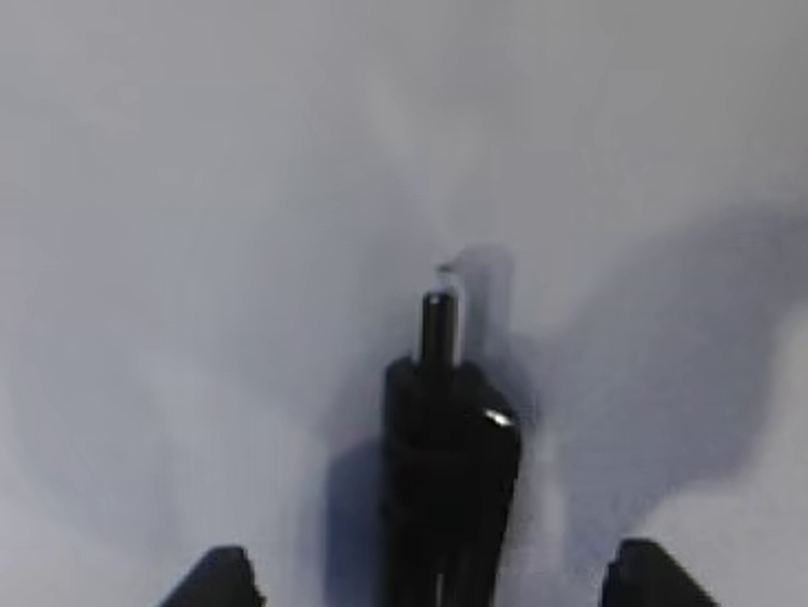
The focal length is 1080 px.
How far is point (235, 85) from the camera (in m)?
0.118
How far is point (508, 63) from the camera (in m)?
0.118
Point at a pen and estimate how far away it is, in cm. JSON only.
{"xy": [452, 439], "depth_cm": 12.1}
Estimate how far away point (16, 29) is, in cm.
11.7
